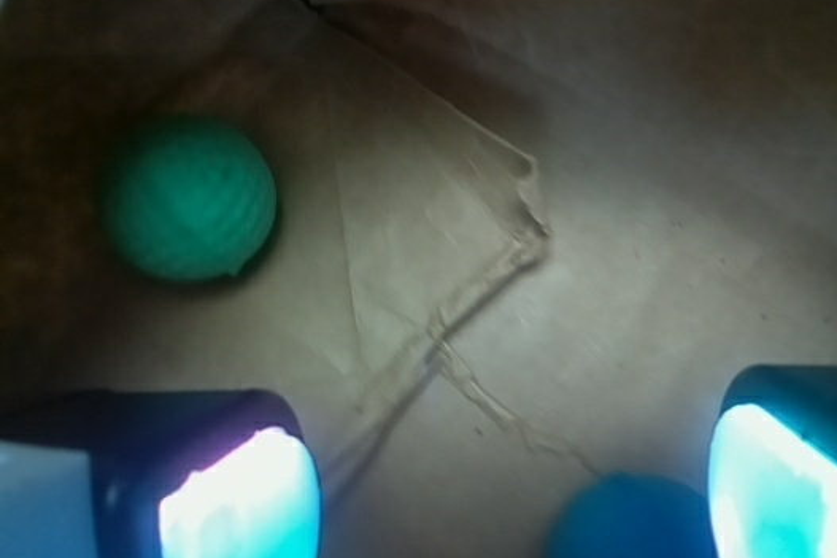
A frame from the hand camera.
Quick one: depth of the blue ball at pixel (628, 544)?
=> Somewhere near 11.6 cm.
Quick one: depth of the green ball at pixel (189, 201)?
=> Somewhere near 11.3 cm.
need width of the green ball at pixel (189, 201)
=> It's about 3.8 cm across.
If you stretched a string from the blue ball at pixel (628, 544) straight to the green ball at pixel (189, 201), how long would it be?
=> It's about 12.5 cm.
